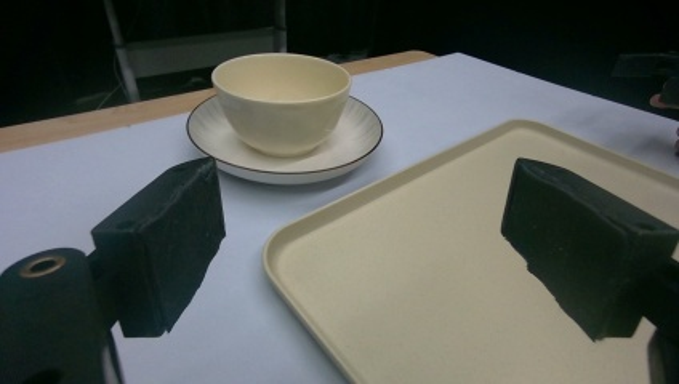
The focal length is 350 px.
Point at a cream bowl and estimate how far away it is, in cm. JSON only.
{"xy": [281, 92], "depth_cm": 36.5}
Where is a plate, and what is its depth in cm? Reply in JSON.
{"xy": [338, 156], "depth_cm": 33.0}
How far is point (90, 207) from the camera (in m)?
0.259
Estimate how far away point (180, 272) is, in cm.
7.2
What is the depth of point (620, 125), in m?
0.467
